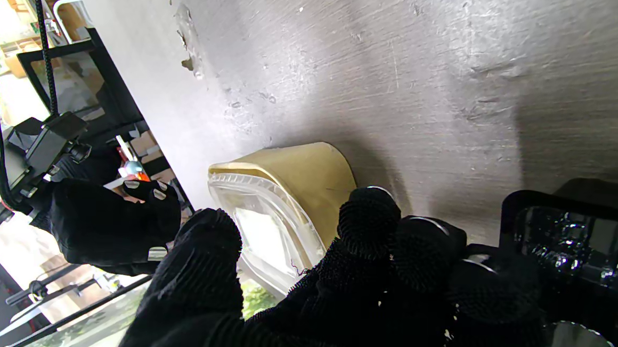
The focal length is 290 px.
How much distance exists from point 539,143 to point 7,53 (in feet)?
12.509

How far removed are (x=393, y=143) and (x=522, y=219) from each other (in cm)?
8.1

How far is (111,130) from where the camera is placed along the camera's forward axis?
1.644 m

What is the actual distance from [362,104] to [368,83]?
14 millimetres

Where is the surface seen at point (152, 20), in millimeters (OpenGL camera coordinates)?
(-203, 198, -381)

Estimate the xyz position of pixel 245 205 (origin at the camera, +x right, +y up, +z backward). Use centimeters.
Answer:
(-4.9, -2.5, -22.4)

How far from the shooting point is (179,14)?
0.309m

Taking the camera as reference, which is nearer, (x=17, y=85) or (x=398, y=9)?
(x=398, y=9)

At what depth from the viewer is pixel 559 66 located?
0.097 meters

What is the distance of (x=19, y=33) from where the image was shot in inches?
102.32

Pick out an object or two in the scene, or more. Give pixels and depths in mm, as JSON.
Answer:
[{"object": "tan container", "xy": [301, 175], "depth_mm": 187}]

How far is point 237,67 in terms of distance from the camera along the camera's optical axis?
26.8 centimetres

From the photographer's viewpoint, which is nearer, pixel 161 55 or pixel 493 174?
pixel 493 174

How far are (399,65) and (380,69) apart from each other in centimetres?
1.1

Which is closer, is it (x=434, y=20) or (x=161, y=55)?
(x=434, y=20)

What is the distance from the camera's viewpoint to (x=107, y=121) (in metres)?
1.621

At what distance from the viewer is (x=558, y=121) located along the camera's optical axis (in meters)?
0.104

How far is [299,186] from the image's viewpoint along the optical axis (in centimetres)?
18.2
